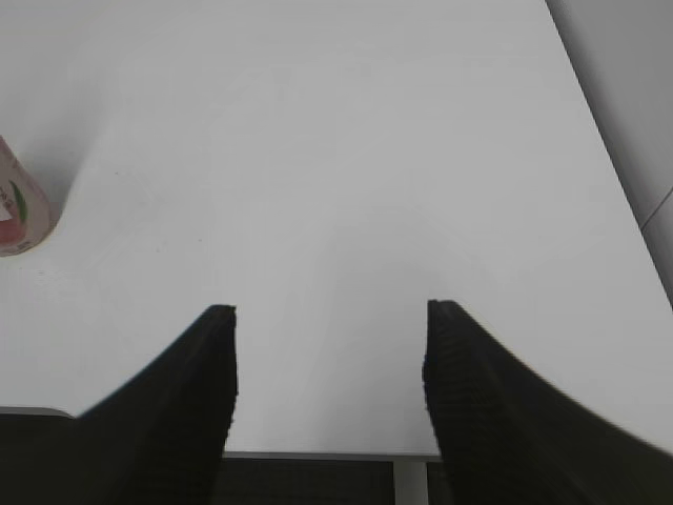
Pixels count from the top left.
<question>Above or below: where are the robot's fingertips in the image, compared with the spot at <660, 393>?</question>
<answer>above</answer>
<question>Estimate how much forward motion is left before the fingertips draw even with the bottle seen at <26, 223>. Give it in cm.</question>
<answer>26.8</answer>
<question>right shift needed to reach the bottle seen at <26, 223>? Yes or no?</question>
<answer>no</answer>
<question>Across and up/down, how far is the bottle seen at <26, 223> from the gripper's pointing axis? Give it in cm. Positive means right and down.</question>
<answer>(-22.8, 8.4)</answer>
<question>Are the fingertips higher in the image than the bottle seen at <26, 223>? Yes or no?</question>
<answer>no</answer>
